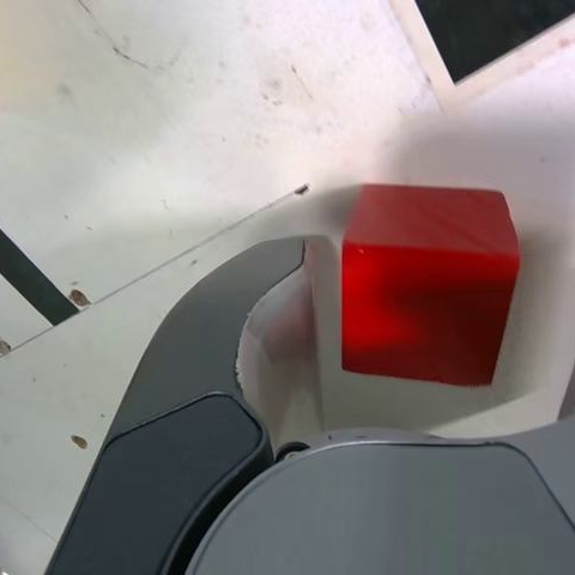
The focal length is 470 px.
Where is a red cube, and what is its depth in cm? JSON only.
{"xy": [429, 252], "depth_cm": 10.4}
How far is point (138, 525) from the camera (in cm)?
5.9
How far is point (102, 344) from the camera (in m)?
0.207
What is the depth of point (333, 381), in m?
0.186
